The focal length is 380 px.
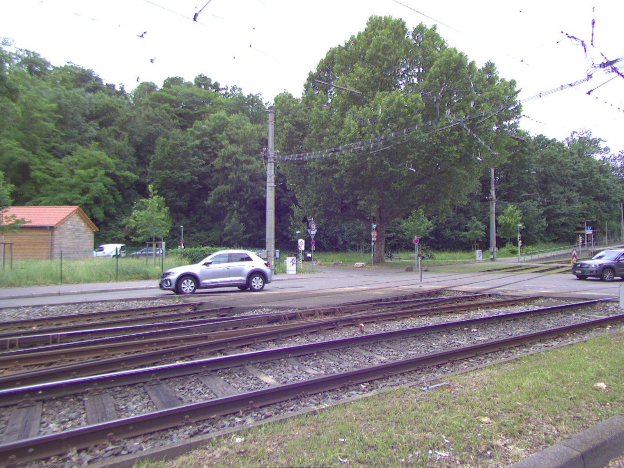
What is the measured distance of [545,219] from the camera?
204ft

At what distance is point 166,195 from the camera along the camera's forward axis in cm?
4964

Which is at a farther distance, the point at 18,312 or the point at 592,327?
the point at 18,312

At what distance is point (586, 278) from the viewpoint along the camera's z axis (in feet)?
64.9

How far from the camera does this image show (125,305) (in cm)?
985

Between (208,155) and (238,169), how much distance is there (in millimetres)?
6882

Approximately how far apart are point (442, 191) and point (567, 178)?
44083mm

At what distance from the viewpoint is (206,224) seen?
54118 mm

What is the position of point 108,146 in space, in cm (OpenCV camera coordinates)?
(-2884, -1188, 5349)

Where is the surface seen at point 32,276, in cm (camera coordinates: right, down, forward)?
(-1380, 200, 1847)

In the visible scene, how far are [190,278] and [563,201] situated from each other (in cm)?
7031

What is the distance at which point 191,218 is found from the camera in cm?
5377

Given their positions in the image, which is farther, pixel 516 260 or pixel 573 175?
pixel 573 175

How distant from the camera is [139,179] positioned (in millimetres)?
56456

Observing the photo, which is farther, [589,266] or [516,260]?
[516,260]

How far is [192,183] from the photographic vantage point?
51.9 m

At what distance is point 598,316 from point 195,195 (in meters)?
52.0

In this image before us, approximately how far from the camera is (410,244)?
2456 inches

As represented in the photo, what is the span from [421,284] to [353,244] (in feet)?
146

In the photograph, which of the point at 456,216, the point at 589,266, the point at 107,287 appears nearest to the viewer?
the point at 107,287

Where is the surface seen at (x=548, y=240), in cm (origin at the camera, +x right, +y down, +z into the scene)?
(3646, 92, 6056)

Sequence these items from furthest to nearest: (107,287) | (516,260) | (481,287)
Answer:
(516,260)
(107,287)
(481,287)

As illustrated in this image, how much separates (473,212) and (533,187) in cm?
1140
